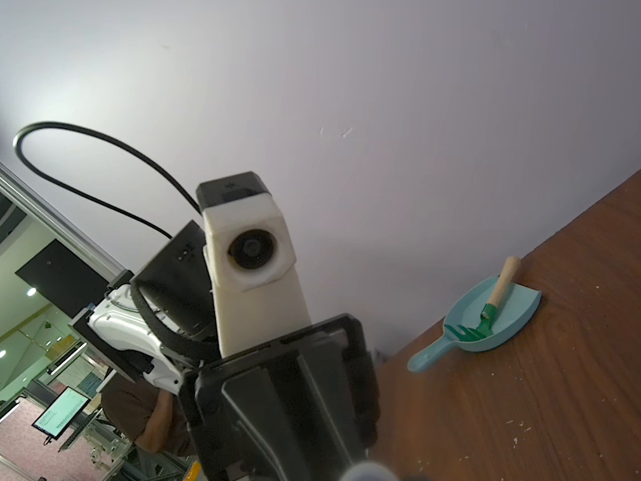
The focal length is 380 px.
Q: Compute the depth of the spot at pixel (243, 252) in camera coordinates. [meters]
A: 0.168 m
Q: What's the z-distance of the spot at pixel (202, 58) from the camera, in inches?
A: 25.3 in
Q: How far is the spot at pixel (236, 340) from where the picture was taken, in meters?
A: 0.191 m
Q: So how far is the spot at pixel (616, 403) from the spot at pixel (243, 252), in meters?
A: 0.399 m
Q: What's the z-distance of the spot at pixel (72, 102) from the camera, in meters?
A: 0.707 m
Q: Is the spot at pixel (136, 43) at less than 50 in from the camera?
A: yes
